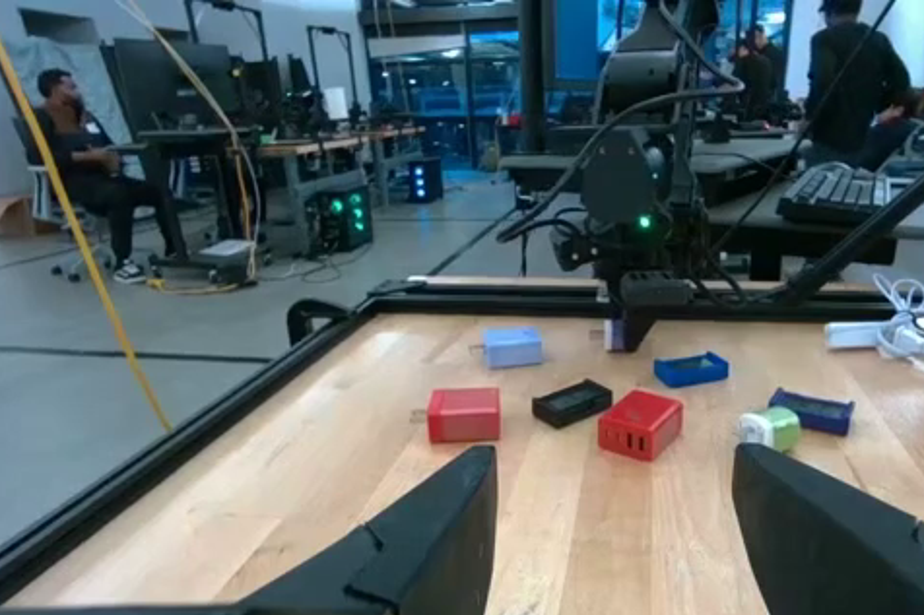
[request] Is the red block near (641, 423) narrow enough to fit between gripper fingers opened all the way to 2.4 centimetres?
[reply] nope
[request] In camera terms, the target is the pale blue block near (513, 342): what left/right, up/down and forward/back move should the red block near (641, 423) make to get there? Answer in centimeters.
[reply] 10.5 centimetres left / 6.3 centimetres up / 17.0 centimetres forward
